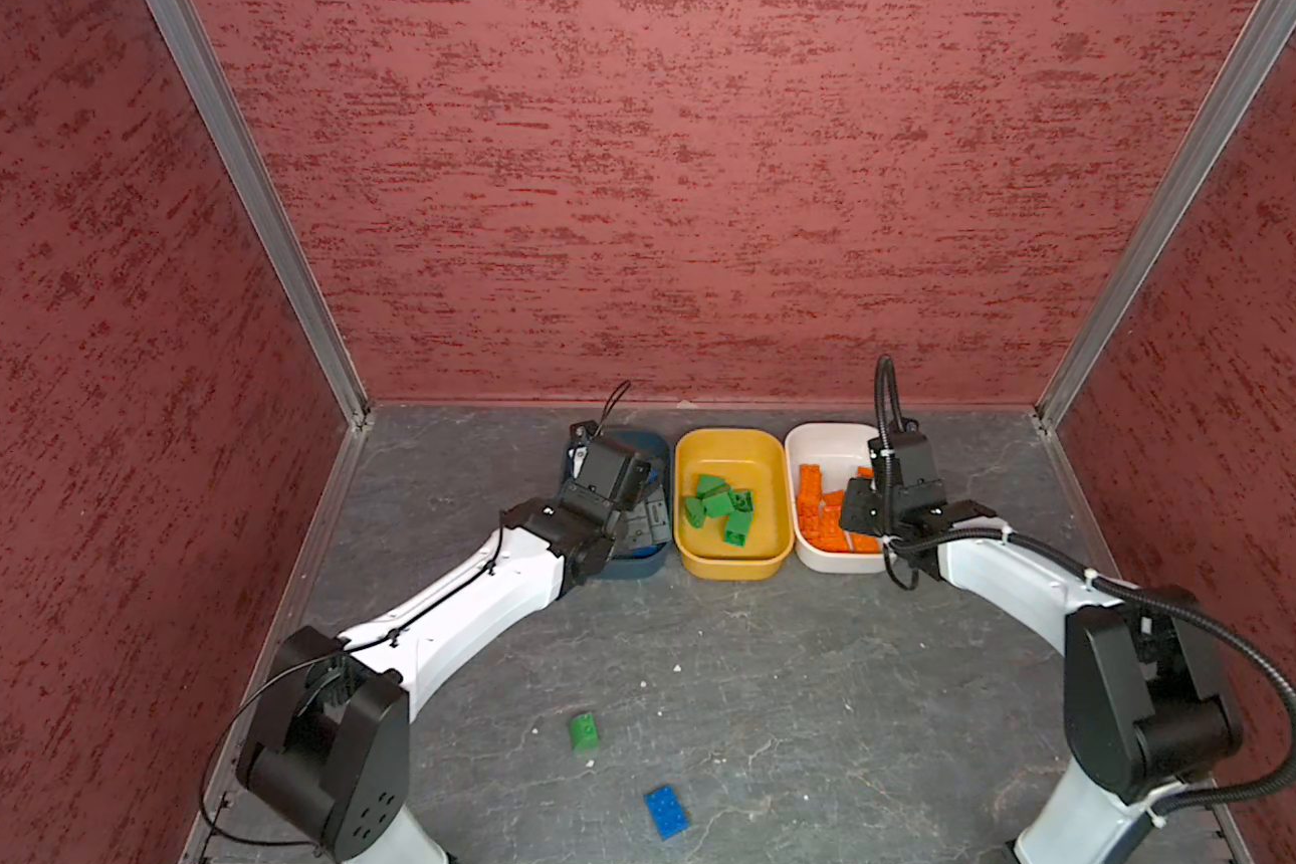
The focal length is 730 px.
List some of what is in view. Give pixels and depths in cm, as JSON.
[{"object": "yellow plastic bin", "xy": [752, 461], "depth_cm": 113.7}]
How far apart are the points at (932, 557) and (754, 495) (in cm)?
42.9
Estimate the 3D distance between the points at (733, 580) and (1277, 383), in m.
0.67
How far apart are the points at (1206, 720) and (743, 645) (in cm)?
54.6
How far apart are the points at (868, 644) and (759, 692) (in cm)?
16.6
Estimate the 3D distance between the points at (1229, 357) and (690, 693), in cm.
77.6
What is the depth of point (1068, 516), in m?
1.11
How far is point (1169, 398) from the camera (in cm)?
98.5
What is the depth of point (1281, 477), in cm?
80.2
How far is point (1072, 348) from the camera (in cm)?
116.1
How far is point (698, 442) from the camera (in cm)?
111.3
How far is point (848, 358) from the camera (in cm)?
118.4
